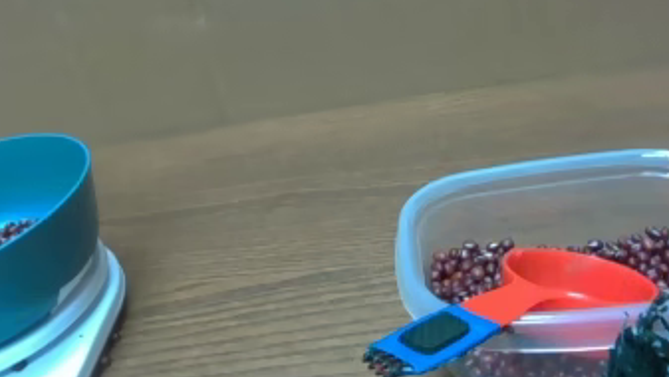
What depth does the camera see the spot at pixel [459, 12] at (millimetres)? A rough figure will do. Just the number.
581
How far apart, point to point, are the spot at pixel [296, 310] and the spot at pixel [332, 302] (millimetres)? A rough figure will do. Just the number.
22
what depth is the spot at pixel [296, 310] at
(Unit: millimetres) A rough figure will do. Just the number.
395
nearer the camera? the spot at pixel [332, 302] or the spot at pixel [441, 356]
spot at pixel [441, 356]
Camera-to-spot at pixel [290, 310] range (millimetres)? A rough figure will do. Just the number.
396
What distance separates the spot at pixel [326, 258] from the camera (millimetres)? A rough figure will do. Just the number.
432
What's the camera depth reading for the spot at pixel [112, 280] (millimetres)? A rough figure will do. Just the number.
407
